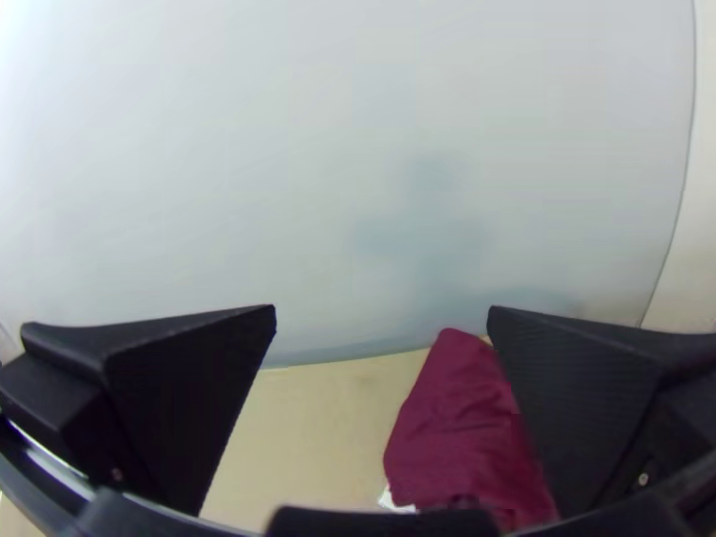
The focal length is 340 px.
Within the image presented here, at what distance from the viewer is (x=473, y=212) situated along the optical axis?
40.9 cm

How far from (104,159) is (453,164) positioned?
0.457 metres

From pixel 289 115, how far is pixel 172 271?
298 millimetres

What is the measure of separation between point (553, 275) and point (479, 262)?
141mm

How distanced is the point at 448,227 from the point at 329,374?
263mm

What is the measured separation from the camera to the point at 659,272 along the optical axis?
49.1 cm

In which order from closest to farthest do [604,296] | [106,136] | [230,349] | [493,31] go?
[230,349] → [493,31] → [106,136] → [604,296]

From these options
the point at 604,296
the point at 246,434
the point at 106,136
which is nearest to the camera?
the point at 106,136

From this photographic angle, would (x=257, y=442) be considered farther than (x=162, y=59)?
Yes

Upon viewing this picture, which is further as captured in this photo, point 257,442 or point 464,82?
point 257,442

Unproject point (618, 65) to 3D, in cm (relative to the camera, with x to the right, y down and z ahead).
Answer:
(32.3, -24.5, 27.5)

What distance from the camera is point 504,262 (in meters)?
0.458

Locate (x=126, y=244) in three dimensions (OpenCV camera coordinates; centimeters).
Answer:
(-35.3, -2.5, 43.3)

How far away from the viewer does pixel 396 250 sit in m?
0.442

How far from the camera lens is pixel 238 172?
1.222ft

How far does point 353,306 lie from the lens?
50.1cm

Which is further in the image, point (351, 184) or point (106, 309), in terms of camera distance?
point (106, 309)

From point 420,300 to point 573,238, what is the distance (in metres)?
0.251

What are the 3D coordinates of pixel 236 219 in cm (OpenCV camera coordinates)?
(-15.5, -5.9, 41.1)

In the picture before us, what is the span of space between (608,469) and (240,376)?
0.296 ft

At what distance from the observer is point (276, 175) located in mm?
377

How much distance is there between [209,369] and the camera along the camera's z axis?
7.3 centimetres

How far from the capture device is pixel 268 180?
380 millimetres
